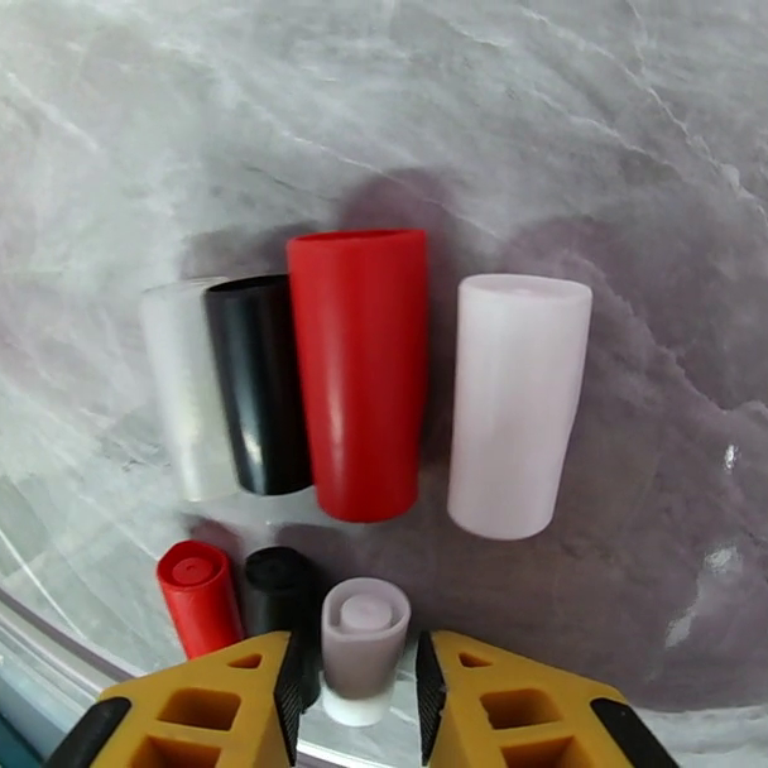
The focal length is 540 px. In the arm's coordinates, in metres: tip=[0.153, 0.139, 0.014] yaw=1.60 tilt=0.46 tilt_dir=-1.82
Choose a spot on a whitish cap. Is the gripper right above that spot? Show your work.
Whitish cap: at (365, 642)
Going straight down, the gripper lands at: (368, 651)
Gap right in the image: about 0.001 m
Gap up in the image: about 0.008 m
Image right, in the arm's axes = (cos(yaw), sin(yaw)) = (cos(1.60), sin(1.60)) = (-0.029, 1.000)
Image up, in the arm's axes = (-sin(yaw), cos(yaw)) = (-1.000, -0.029)
Move = gap right * image right + gap up * image up = 0.001 * (-0.029, 1.000) + 0.008 * (-1.000, -0.029) = (-0.008, 0.001) m
New position = tip + move = (0.153, 0.139) + (-0.008, 0.001) = (0.145, 0.140) m
Length of the move = sqrt((-0.008)^2 + 0.001^2) = 0.008 m
Lined up (within 0.02 m)? 0.008 < 0.02, so yes
